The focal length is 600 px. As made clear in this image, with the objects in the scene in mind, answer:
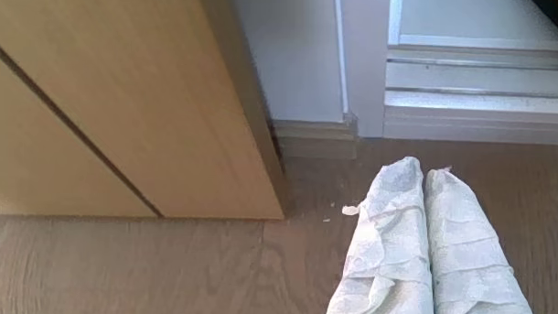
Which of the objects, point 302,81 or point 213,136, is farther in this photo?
point 302,81

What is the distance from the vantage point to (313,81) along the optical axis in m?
0.643

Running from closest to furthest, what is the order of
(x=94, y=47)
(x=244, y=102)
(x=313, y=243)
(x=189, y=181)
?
(x=94, y=47), (x=244, y=102), (x=189, y=181), (x=313, y=243)

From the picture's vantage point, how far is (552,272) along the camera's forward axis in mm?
679

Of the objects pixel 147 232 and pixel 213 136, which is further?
pixel 147 232

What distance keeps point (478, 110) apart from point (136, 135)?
0.407 m

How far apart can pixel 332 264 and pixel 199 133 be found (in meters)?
0.274

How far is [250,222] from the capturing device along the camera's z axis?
74.9 centimetres

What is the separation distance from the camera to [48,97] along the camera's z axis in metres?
0.492

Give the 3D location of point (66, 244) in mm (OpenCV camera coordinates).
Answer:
(-258, 110, 763)

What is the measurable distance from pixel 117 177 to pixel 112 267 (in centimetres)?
17.1

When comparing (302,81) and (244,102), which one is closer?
(244,102)

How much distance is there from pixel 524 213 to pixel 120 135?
1.596 feet

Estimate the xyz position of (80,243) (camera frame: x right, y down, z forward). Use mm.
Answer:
(-240, 109, 762)

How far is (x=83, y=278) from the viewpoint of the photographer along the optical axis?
0.745 meters

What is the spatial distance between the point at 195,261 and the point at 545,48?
51.5 cm

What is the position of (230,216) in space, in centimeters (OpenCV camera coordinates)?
(-5.5, 7.3, 72.4)

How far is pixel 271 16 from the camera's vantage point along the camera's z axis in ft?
1.803

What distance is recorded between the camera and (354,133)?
2.463 feet

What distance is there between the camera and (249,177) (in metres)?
0.610

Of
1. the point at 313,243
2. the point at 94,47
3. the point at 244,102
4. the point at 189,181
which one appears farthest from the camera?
the point at 313,243

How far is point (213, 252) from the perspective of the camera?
2.428ft
